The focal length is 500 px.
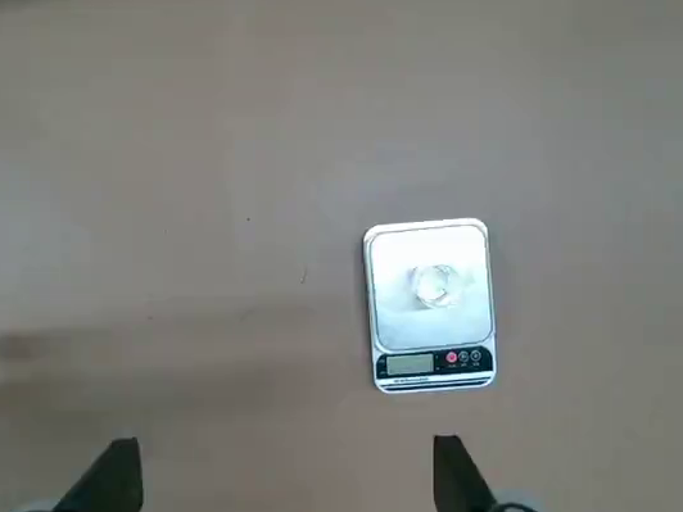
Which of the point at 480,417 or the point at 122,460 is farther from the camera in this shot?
the point at 480,417

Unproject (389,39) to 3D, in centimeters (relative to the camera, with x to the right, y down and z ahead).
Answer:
(5.8, -26.3, 60.9)

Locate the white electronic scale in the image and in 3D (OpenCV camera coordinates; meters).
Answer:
(428,354), at (0.103, 0.118, 0.596)

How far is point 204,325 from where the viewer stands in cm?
60.9

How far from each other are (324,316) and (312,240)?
0.094 metres

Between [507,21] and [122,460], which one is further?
[507,21]

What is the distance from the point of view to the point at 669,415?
626 millimetres

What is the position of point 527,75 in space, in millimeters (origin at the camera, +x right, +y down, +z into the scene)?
(224, -219, 614)

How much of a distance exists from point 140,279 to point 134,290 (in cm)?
1.7

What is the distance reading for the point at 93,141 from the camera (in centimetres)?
60.1

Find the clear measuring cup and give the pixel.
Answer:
(433, 285)

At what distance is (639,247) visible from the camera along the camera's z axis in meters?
0.621

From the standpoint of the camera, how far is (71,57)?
598 mm

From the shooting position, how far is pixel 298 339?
61.2 cm

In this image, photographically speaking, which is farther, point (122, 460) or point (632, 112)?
point (632, 112)

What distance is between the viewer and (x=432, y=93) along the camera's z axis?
2.005 ft

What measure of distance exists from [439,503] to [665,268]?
24.31 inches

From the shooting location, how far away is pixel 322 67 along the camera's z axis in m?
0.607

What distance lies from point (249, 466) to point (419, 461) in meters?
0.212
